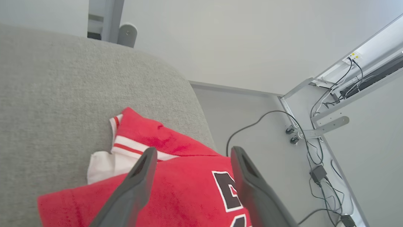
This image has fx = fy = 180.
**Question:** In terms of depth, which comes first from the camera: the spot at (58, 5) or the spot at (96, 23)?
**Answer:** the spot at (58, 5)

**Question:** Where along the depth axis is the spot at (321, 119), counting from the camera?
**Answer:** ~47.1in

**Question:** I need to know: is the spot at (333, 14) nearer the camera than the grey post at (109, 14) is? (yes/no)
**Answer:** no

**Question:** Tell me if the spot at (369, 159) is farther away than the spot at (10, 151). (yes/no)
**Answer:** yes

**Question:** Depth of the spot at (233, 25) from the viewer?
**Answer:** ~23.6in

